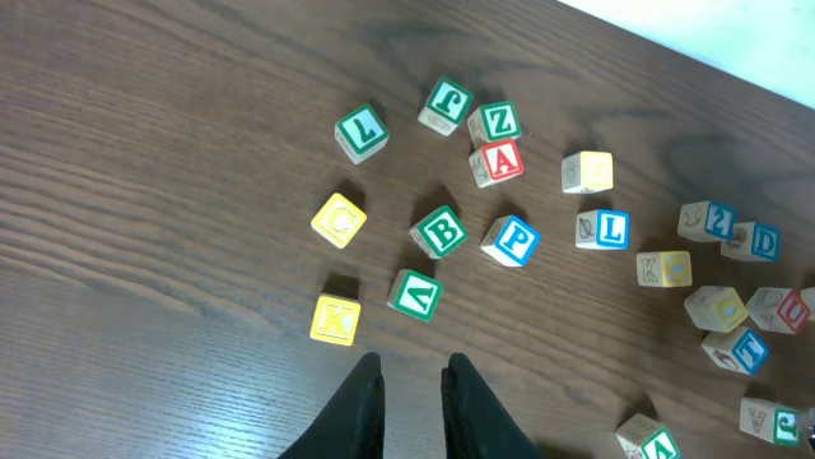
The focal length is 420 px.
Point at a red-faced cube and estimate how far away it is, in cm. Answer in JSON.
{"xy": [497, 165], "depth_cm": 32.6}
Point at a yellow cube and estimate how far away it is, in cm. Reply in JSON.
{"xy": [338, 221], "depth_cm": 29.7}
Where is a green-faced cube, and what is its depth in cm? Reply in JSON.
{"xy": [361, 131], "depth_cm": 30.6}
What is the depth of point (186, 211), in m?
0.304
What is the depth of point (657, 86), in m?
0.400
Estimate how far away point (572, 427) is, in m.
0.353
